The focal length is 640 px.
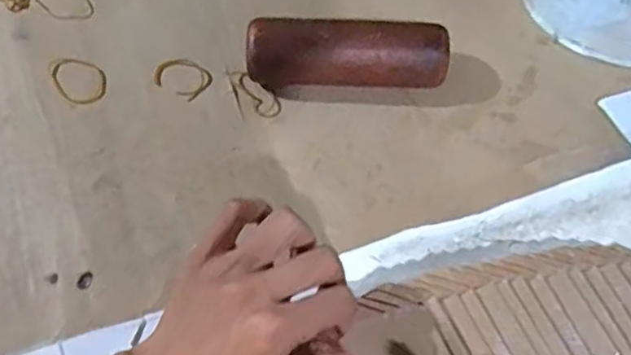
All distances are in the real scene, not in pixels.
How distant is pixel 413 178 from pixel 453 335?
12.5cm

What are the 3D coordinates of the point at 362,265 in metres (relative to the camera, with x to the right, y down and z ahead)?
(0.031, 0.057, 0.421)

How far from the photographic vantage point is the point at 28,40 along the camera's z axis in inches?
19.49

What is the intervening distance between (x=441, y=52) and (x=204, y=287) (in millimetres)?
247

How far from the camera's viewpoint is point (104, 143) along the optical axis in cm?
45.4

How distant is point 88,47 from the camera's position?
0.50m

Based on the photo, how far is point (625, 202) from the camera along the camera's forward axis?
44.9cm

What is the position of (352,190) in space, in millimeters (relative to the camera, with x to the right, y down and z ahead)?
(26, 9, 452)

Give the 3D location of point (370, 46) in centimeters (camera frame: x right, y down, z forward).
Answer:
(4.0, -9.5, 46.4)

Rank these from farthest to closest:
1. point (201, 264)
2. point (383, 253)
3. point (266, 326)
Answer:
point (383, 253) → point (201, 264) → point (266, 326)

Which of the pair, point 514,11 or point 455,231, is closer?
point 455,231

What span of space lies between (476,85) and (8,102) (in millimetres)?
353

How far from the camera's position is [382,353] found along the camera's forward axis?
14.45 inches

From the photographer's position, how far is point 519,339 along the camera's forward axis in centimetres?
37.4

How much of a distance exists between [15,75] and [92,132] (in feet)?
0.26

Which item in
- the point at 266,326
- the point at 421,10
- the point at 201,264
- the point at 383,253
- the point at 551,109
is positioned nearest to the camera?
the point at 266,326

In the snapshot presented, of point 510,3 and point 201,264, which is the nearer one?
point 201,264

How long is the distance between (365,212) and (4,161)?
0.836 feet

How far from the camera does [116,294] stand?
1.319 ft

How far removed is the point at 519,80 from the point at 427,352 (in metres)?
0.24

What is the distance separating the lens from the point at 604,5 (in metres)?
0.48

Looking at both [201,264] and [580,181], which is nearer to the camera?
[201,264]

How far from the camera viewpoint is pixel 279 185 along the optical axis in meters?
0.45
